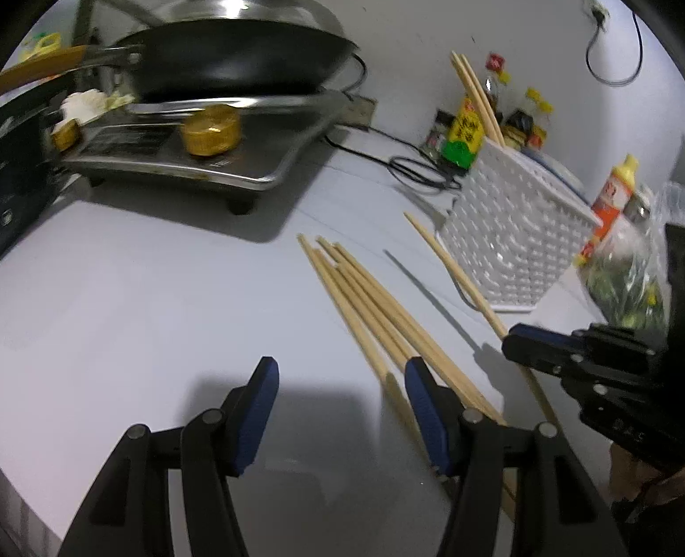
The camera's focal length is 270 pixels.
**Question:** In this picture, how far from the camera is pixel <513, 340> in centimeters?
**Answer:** 13.4 centimetres

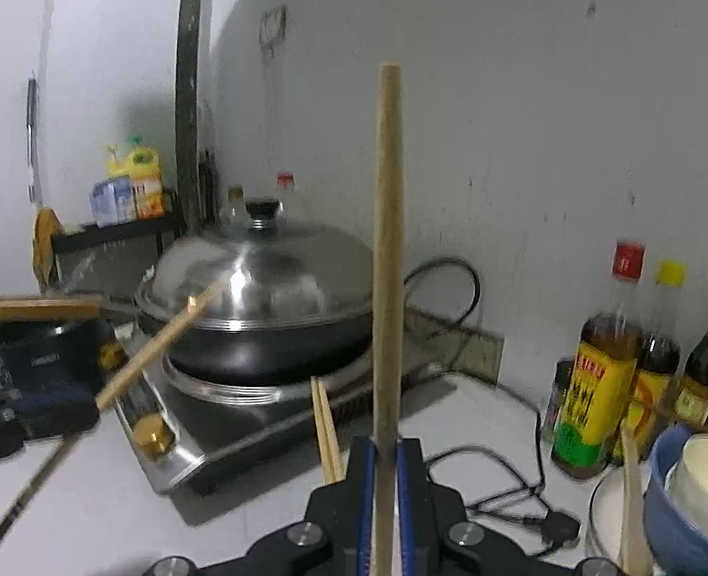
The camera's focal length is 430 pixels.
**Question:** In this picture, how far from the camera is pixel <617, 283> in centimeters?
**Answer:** 36.3 centimetres

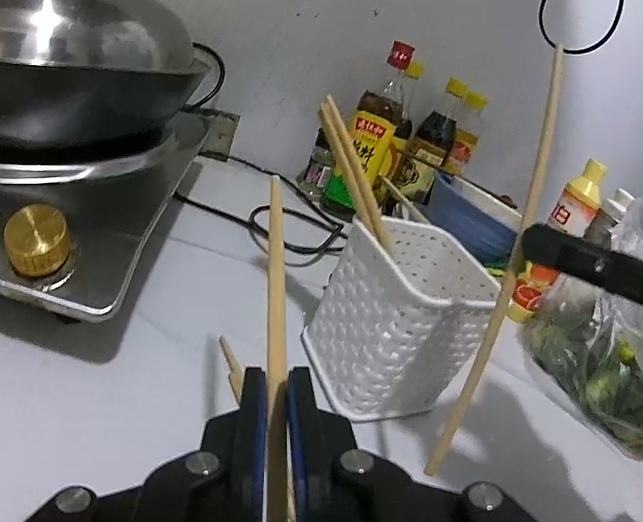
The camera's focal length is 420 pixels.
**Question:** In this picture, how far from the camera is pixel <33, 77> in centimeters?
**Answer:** 19.7 centimetres

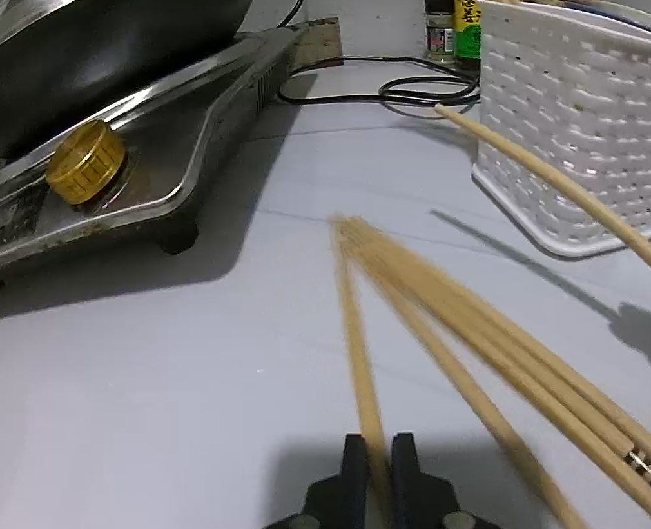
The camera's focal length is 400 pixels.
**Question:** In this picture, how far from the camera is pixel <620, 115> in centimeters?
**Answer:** 12.0 centimetres

